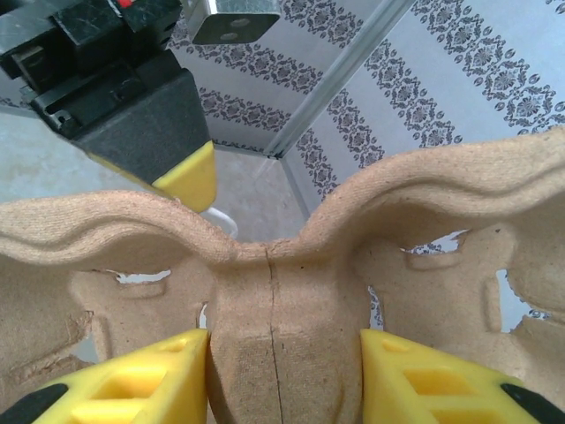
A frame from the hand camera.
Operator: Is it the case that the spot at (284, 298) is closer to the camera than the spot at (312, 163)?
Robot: Yes
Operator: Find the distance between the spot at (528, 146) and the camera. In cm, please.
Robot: Approximately 7.5 cm
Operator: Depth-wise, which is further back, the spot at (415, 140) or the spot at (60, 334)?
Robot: The spot at (415, 140)
